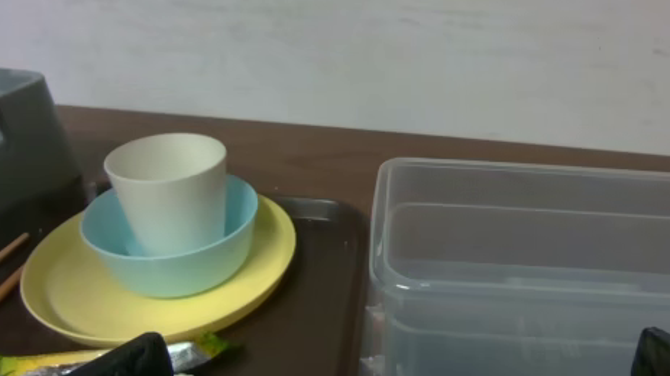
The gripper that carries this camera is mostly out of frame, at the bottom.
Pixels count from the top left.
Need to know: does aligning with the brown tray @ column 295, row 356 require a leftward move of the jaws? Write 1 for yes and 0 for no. 1
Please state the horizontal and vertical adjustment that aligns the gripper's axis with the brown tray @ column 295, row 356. Left: 6.1 cm, down: 13.7 cm
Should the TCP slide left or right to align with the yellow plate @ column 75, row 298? Left
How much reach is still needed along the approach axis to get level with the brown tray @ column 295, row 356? 15.2 cm
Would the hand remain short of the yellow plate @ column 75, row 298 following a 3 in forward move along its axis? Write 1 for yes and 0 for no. 1
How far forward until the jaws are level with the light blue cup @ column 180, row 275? 18.5 cm
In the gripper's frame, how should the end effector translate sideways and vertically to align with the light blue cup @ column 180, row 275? Left: 13.9 cm, down: 9.9 cm
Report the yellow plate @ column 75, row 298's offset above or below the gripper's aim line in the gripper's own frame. Down: 11.8 cm
